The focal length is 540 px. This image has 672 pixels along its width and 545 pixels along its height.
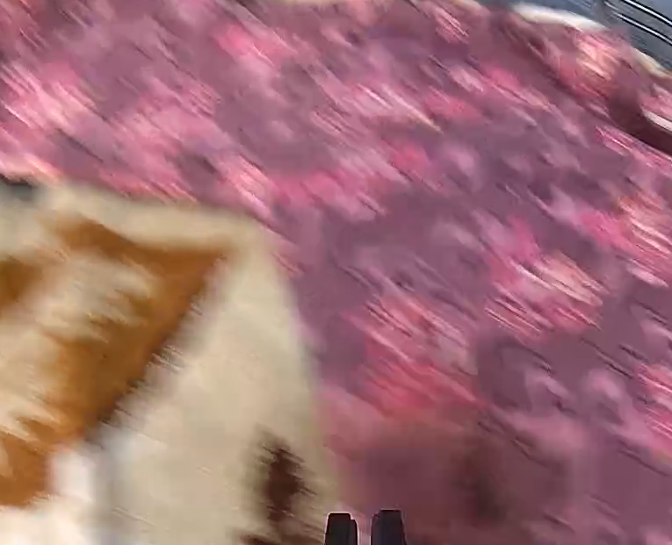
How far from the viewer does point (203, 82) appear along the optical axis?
0.259m

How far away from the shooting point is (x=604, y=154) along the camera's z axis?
0.260 meters

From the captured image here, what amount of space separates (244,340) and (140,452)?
0.174 ft

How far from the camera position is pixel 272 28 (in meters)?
0.297

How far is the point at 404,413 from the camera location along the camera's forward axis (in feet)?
0.589

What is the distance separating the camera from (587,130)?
0.887 ft

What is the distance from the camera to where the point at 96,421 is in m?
0.164

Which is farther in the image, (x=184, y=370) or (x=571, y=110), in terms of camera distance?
(x=571, y=110)

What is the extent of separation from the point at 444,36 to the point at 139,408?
0.276 meters

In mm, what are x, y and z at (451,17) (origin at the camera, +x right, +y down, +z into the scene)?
(71, -168, 321)

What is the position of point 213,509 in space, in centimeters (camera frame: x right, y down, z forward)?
(-3.9, 7.2, 15.5)

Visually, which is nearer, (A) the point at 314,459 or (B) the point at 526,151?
(A) the point at 314,459

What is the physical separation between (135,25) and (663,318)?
32.4cm

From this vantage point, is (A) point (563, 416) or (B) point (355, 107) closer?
(A) point (563, 416)

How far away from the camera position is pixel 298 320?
19.4 cm

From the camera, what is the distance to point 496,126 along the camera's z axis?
0.258 meters

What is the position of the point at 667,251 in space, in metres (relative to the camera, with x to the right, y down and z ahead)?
(0.162, -0.018, 0.235)

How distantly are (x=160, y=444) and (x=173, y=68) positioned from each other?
0.643 feet

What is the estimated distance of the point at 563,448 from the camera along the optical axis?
6.83 inches

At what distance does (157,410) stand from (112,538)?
0.148ft

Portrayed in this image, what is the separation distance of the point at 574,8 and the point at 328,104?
27.8 cm
